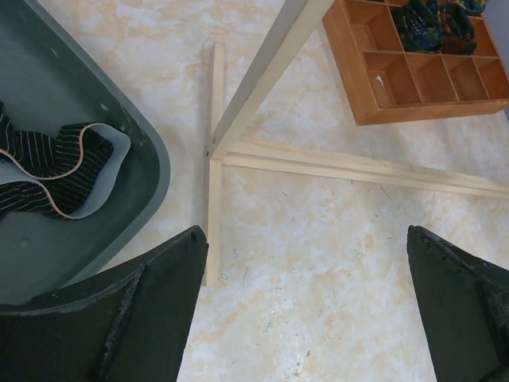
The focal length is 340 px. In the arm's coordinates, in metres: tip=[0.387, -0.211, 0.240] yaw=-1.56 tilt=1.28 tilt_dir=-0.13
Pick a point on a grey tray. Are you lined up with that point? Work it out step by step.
Grey tray: pixel (41, 252)
Going straight down, the gripper lands at: (217, 283)
Offset right in the image ≈ -0.144 m
Offset up in the image ≈ 0.020 m
Image right, in the arm's axes = (cos(yaw), sin(yaw)) = (cos(-1.56), sin(-1.56)) = (0.011, -1.000)
Image up, in the arm's axes = (-sin(yaw), cos(yaw)) = (1.000, 0.011)
Move = offset right · image right + offset up · image up = -0.144 · (0.011, -1.000) + 0.020 · (1.000, 0.011) = (0.018, 0.144) m
Target = tip + move = (0.387, -0.211) + (0.018, 0.144) = (0.405, -0.067) m
Distance to move = √(0.018² + 0.144²) = 0.145 m
Lined up (within 0.02 m)? 0.145 ≥ 0.02, so no
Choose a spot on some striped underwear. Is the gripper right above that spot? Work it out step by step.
Striped underwear: pixel (32, 173)
Going straight down, the gripper lands at: (217, 283)
Offset right in the image ≈ -0.152 m
Offset up in the image ≈ 0.071 m
Image right, in the arm's axes = (cos(yaw), sin(yaw)) = (cos(-1.56), sin(-1.56)) = (0.011, -1.000)
Image up, in the arm's axes = (-sin(yaw), cos(yaw)) = (1.000, 0.011)
Move = offset right · image right + offset up · image up = -0.152 · (0.011, -1.000) + 0.071 · (1.000, 0.011) = (0.069, 0.153) m
Target = tip + move = (0.387, -0.211) + (0.069, 0.153) = (0.456, -0.058) m
Distance to move = √(0.069² + 0.153²) = 0.168 m
Lined up (within 0.02 m)? 0.168 ≥ 0.02, so no
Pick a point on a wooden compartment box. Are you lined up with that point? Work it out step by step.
Wooden compartment box: pixel (405, 85)
Going straight down, the gripper lands at: (217, 283)
Offset right in the image ≈ 0.244 m
Offset up in the image ≈ 0.294 m
Image right, in the arm's axes = (cos(yaw), sin(yaw)) = (cos(-1.56), sin(-1.56)) = (0.011, -1.000)
Image up, in the arm's axes = (-sin(yaw), cos(yaw)) = (1.000, 0.011)
Move = offset right · image right + offset up · image up = 0.244 · (0.011, -1.000) + 0.294 · (1.000, 0.011) = (0.297, -0.241) m
Target = tip + move = (0.387, -0.211) + (0.297, -0.241) = (0.684, -0.452) m
Distance to move = √(0.297² + (-0.241)²) = 0.382 m
Lined up (within 0.02 m)? 0.382 ≥ 0.02, so no
